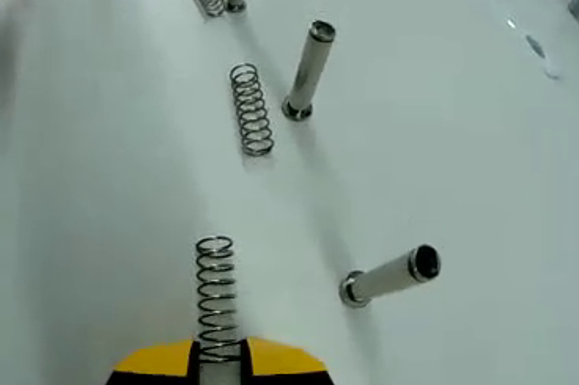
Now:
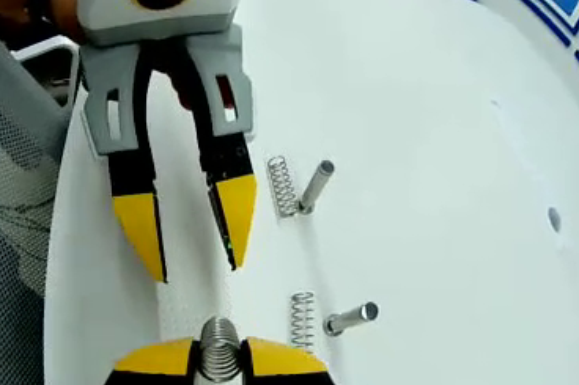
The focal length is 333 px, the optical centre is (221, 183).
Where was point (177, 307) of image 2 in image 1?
[91, 118]
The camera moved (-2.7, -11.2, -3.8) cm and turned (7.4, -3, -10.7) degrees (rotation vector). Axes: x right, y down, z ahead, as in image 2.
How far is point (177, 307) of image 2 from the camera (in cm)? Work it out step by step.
In image 1: (91, 118)
Lens distortion: too large to triangulate
Estimated depth ≈ 21.9 cm
